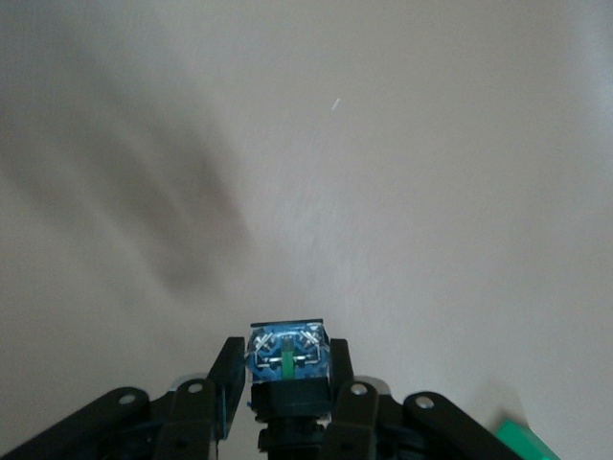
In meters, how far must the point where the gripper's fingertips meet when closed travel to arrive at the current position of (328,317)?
0.132

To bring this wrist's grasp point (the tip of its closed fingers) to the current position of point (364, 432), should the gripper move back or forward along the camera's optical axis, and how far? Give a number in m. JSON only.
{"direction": "back", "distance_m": 0.075}

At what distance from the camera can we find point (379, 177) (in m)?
0.266

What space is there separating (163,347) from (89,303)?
58mm

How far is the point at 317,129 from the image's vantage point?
0.243m

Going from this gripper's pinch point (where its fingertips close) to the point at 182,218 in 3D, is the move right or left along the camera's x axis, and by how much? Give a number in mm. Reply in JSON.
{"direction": "left", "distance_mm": 71}

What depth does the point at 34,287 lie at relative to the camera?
0.745 ft

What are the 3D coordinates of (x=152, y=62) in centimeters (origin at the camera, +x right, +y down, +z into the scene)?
(-8.7, -9.5, 20.5)

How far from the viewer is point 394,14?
0.231m

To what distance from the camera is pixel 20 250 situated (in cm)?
21.8

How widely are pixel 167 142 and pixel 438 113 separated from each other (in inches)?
7.22

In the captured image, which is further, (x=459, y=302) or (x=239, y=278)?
(x=459, y=302)

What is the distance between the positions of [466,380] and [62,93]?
1.310 feet

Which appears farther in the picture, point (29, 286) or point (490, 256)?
point (490, 256)

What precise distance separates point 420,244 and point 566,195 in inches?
5.66

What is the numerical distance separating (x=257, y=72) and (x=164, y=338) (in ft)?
0.622

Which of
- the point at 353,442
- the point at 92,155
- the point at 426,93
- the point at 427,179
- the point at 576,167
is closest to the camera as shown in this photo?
the point at 353,442

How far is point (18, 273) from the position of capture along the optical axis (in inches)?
8.74

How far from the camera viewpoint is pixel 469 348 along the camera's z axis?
13.77 inches

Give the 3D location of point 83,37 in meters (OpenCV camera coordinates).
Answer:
(-0.118, -0.103, 0.193)

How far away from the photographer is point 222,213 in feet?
0.801

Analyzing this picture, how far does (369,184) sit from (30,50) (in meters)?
0.209

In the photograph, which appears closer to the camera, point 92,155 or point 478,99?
point 92,155

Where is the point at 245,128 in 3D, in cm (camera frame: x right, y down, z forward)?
(-4.0, -6.5, 23.0)

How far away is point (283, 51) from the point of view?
0.221 metres

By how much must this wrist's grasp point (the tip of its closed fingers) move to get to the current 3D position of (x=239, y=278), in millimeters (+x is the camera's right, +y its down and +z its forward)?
(-39, -31, 98)

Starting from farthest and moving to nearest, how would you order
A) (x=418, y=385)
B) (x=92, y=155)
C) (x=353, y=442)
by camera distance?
(x=418, y=385) > (x=92, y=155) > (x=353, y=442)
